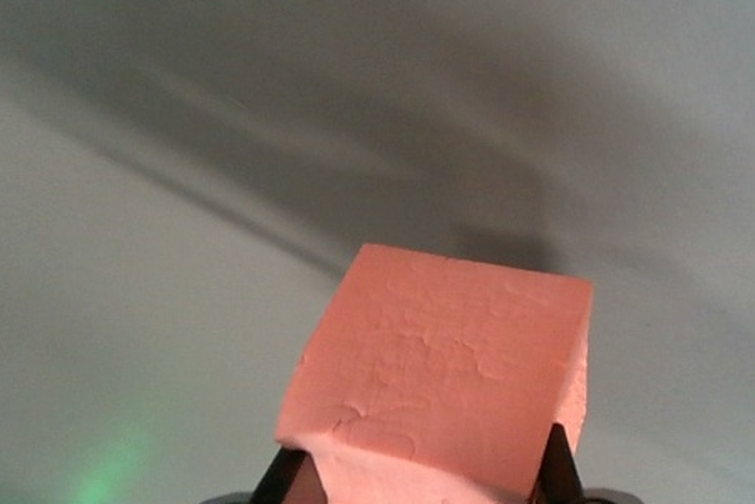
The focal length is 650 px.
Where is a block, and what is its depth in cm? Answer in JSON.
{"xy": [439, 367], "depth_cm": 15.1}
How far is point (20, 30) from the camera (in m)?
0.205
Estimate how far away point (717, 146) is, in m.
0.175
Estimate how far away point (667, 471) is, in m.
0.268
